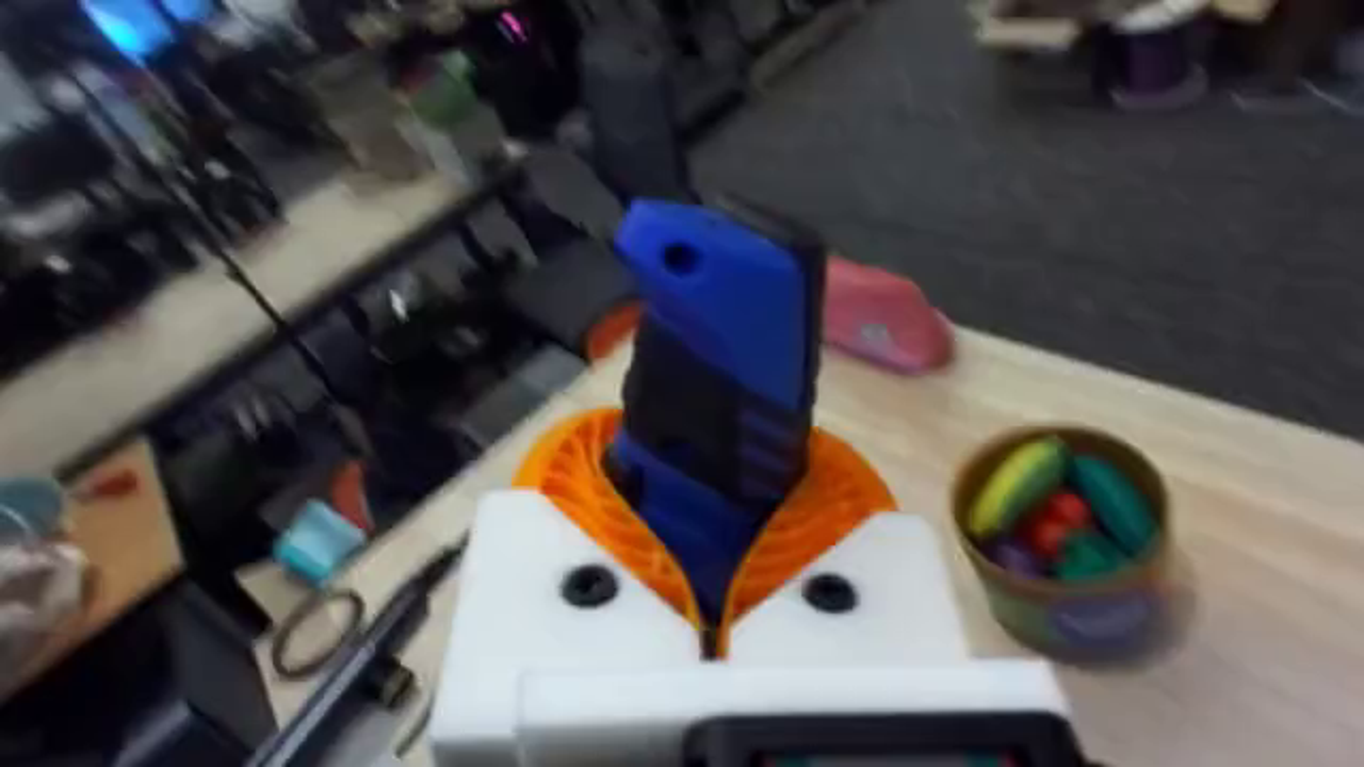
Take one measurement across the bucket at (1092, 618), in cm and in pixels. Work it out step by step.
Real size ≈ 16.2 cm
Edges: (1060, 427), (1060, 657)
Size in the image = 657 - 427 = 230 px
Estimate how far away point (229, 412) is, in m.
2.599
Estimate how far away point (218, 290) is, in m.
2.310
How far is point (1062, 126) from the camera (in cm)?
291.9
